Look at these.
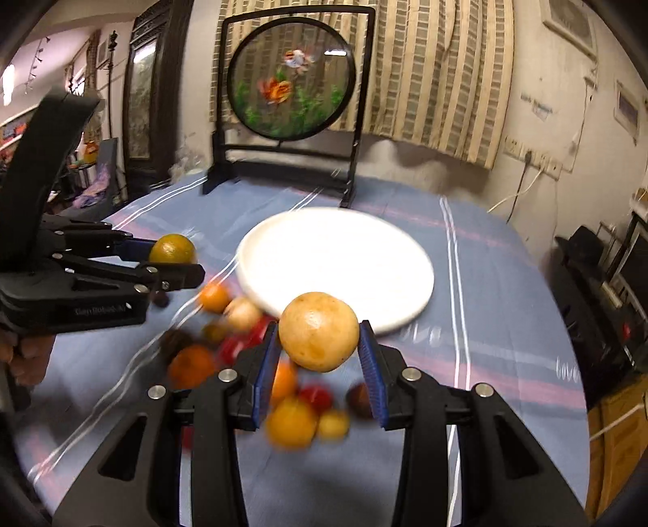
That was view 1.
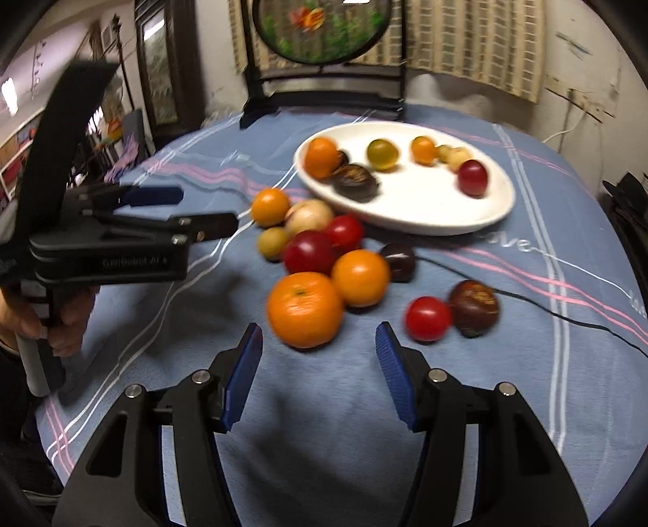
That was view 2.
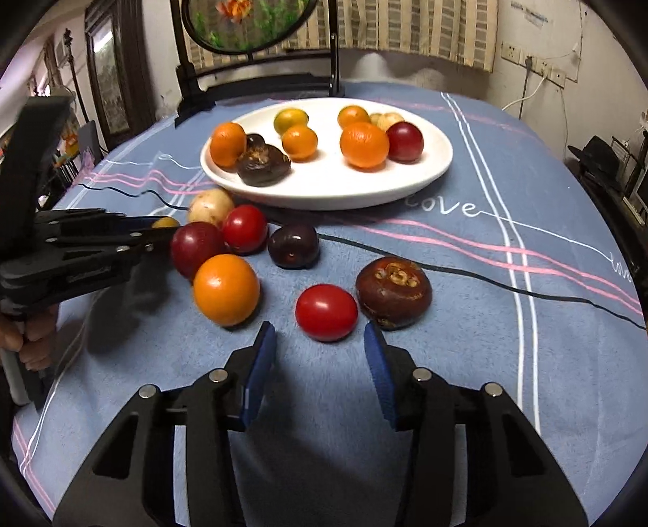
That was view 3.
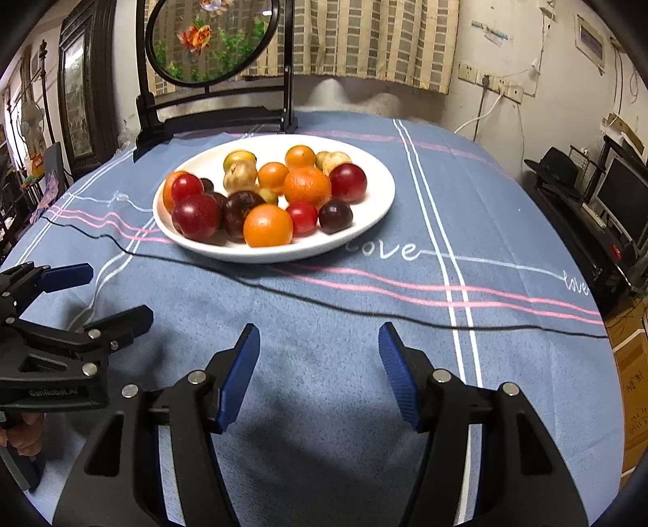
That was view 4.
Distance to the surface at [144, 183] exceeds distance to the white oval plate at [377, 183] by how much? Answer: 4.9 cm
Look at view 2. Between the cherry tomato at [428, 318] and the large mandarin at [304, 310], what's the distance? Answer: 7.2 cm
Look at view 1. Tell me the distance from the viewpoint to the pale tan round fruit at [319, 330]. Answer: 10.2 cm
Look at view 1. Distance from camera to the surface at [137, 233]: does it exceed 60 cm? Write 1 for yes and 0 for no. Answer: 0
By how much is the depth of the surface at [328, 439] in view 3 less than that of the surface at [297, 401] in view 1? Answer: 7.2 cm
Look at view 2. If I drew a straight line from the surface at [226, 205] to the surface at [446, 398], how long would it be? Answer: 26.6 cm
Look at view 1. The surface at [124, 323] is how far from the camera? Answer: 8.6 cm
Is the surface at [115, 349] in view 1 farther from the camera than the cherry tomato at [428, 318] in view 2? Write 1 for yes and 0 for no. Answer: 1
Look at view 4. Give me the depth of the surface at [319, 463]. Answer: 9.9 cm
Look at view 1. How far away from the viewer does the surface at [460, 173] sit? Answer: 94.2 cm
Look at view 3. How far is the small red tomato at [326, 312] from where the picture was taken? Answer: 11.3 cm
